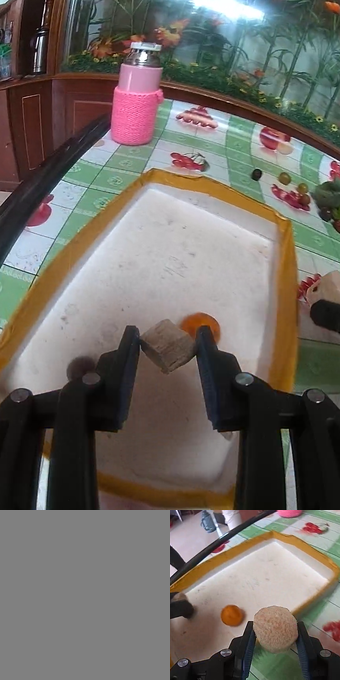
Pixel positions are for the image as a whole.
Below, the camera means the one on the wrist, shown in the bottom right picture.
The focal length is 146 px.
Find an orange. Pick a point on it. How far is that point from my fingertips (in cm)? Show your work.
Where the fingertips would meet: pixel (275, 627), depth ≈ 12.9 cm
Orange: pixel (231, 614), depth ≈ 19.7 cm
Ahead = object depth − fingertip depth = 19.7 − 12.9 = 6.8 cm
Right of the fingertips ≈ -6.0 cm
Down from the fingertips ≈ 0.1 cm
Distance = √(ahead² + right² + down²) = √(6.8² + (-6.0)² + 0.1²) = 9.1 cm
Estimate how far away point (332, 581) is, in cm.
19.0
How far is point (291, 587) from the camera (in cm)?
24.3
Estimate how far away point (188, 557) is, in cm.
173.0
